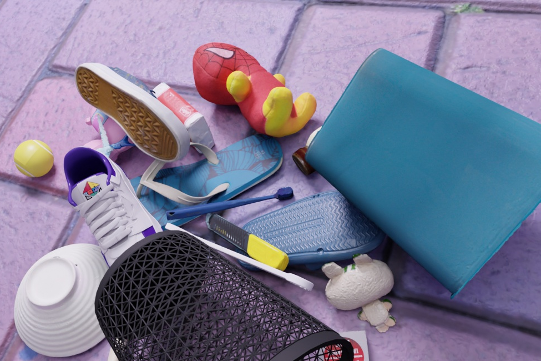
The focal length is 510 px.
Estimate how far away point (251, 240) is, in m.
0.690
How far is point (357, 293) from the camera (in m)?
0.610
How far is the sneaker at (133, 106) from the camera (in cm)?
78.6
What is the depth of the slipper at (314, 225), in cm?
69.0
